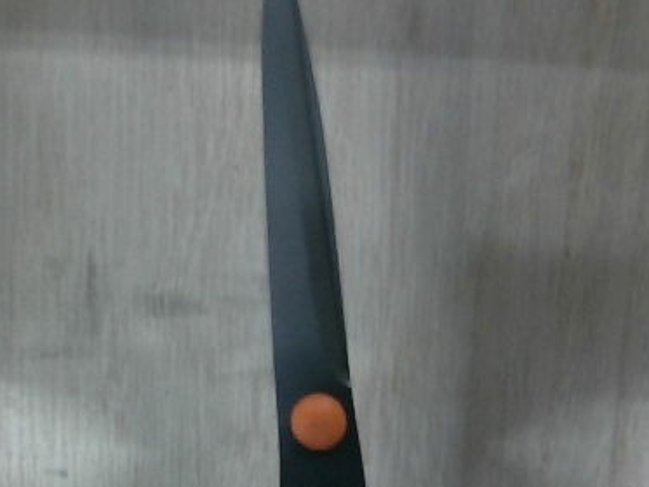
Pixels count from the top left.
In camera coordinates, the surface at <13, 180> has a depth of 18cm.
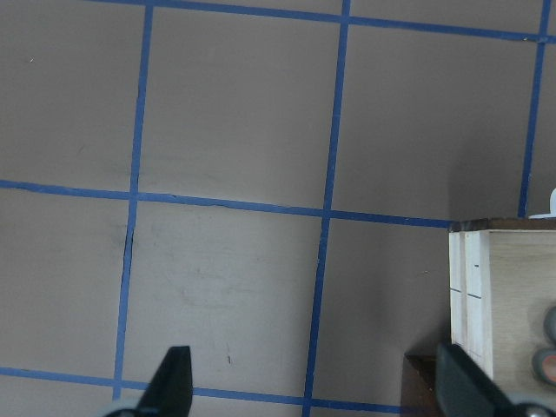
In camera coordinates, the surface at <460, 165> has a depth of 50cm.
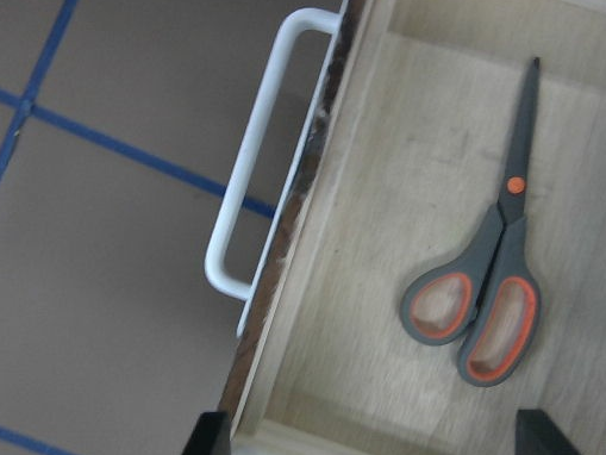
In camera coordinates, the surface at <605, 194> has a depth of 33cm.
